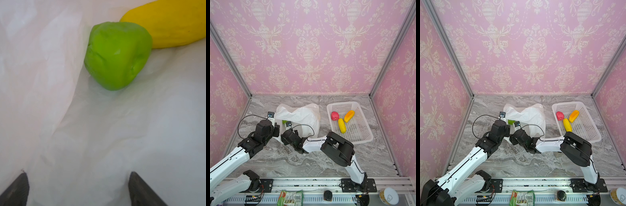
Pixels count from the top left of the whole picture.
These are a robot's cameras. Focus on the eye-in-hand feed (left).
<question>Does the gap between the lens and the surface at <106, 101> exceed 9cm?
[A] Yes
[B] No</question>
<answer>[A]</answer>
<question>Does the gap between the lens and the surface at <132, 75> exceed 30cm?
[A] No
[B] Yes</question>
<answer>[A]</answer>
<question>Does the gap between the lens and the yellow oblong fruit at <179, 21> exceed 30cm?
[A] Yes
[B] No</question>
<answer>[B]</answer>
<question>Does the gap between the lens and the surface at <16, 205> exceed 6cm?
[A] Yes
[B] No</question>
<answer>[A]</answer>
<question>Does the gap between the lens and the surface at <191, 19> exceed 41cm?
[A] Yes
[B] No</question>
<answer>[B]</answer>
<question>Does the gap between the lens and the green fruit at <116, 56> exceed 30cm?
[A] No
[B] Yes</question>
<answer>[A]</answer>
